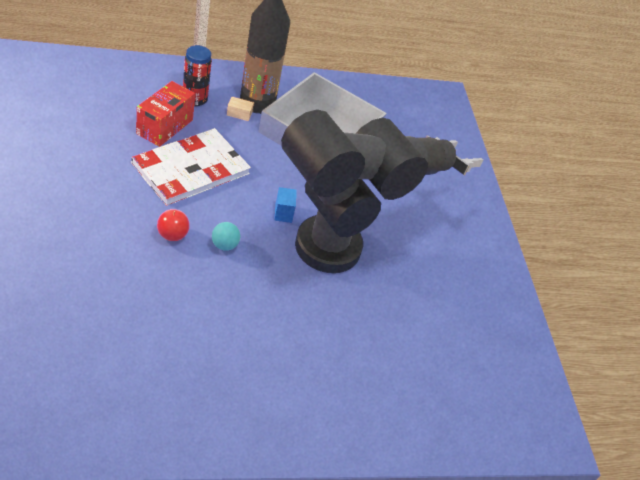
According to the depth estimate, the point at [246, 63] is 1.8m from the camera.
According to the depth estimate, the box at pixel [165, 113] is 1.7m from the camera.
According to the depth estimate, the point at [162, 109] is 1.7m from the camera.
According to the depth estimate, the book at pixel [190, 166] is 1.7m from the camera.
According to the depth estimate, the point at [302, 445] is 1.3m from the camera.
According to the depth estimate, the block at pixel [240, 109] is 1.8m from the camera.
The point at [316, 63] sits 3.6m from the camera.
